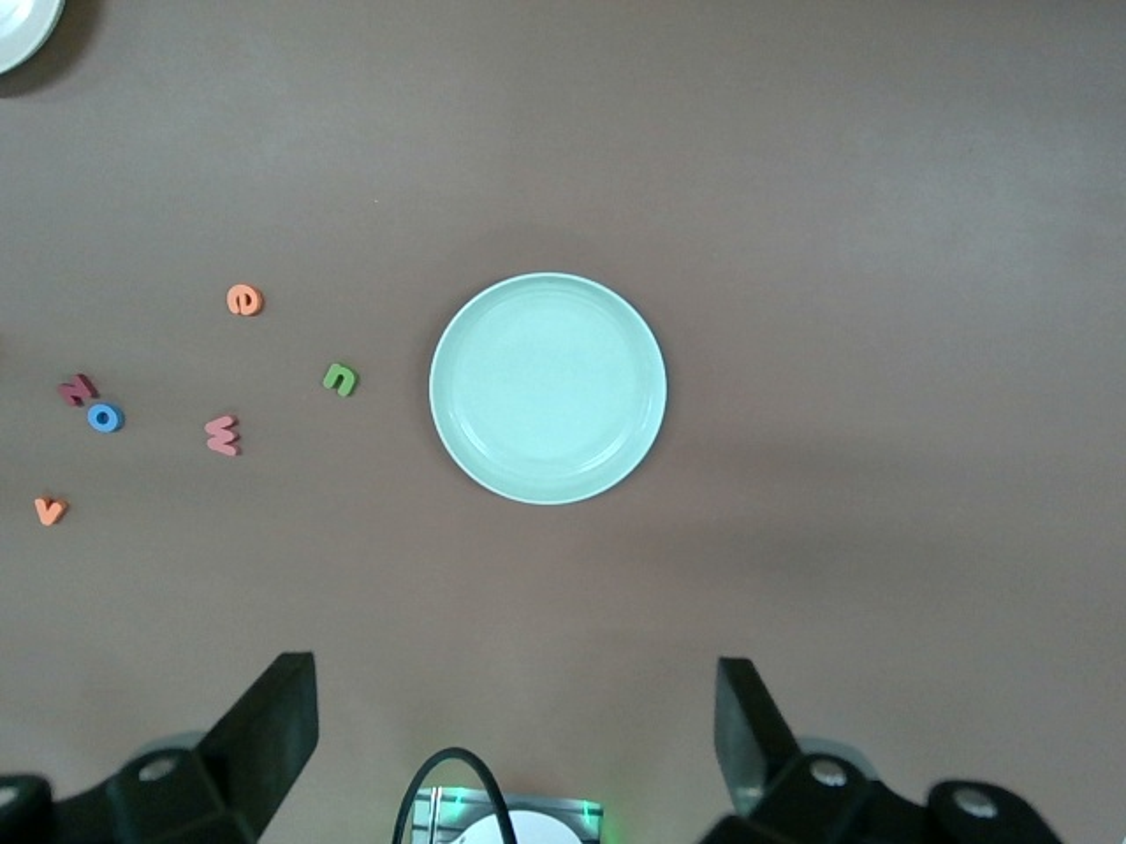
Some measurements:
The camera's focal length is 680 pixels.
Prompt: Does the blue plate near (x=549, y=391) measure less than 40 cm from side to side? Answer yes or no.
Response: Yes.

